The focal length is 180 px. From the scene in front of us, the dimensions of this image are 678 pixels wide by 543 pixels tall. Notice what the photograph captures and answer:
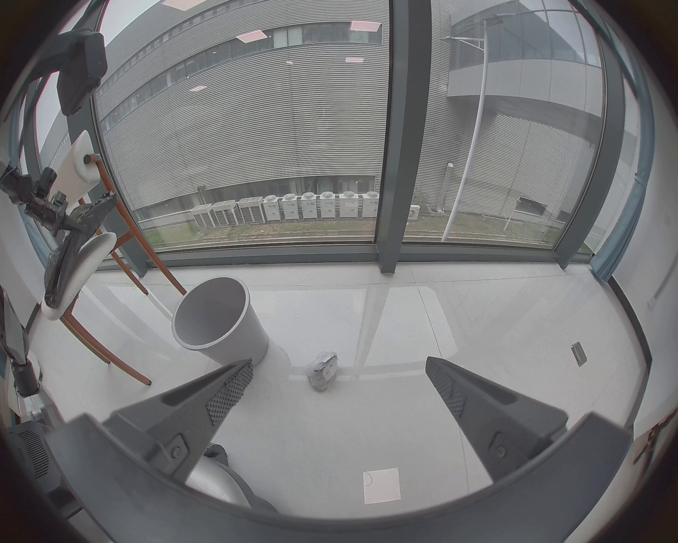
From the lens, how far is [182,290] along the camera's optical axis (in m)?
0.69

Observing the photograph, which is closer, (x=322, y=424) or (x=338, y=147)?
(x=322, y=424)

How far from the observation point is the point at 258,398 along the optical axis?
456 millimetres

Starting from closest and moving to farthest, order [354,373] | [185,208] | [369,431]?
[369,431]
[354,373]
[185,208]

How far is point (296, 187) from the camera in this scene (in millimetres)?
725

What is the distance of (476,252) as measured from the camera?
0.86 m

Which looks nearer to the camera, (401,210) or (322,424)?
(322,424)

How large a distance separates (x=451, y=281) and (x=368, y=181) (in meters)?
0.58

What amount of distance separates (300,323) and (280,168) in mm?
612

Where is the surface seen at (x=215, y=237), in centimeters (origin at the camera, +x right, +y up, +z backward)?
(-67.6, 19.3, -88.7)

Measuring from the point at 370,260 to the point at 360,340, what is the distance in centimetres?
40.7

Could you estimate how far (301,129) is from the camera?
0.55 meters

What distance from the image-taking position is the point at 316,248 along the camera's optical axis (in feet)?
2.88

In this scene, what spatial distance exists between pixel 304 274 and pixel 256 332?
0.38 metres

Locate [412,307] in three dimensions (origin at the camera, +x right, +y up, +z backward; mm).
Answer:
(290, -135, -685)

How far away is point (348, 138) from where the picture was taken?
0.58 meters

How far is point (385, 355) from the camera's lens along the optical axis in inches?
21.85

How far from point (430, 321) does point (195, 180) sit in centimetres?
116.3

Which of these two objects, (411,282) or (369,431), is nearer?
(369,431)

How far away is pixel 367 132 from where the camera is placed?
564mm

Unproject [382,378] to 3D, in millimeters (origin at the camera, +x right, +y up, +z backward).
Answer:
(135, -320, -502)

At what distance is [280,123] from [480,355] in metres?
1.10

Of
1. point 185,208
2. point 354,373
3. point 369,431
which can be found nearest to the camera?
point 369,431
